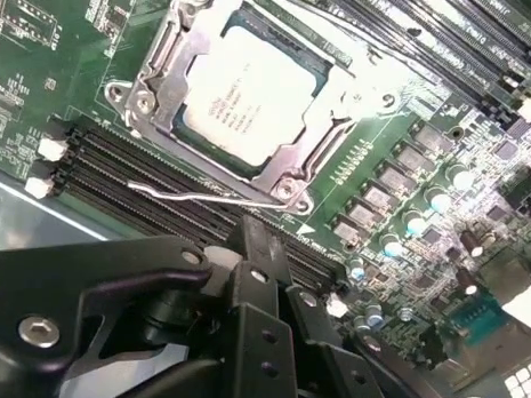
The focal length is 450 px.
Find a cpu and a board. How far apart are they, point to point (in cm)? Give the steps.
Cpu: pixel (241, 97), depth ~ 17.7 cm
Board: pixel (9, 82), depth ~ 19.1 cm
Gap across the image ~ 9.9 cm
Depth gap = 19.1 - 17.7 = 1.4 cm
Straight-line distance = sqrt(gap across the image**2 + depth gap**2) = sqrt(9.9**2 + 1.4**2) = 10.0 cm
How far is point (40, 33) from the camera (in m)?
0.178
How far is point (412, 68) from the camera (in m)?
0.170
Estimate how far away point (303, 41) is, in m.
0.166
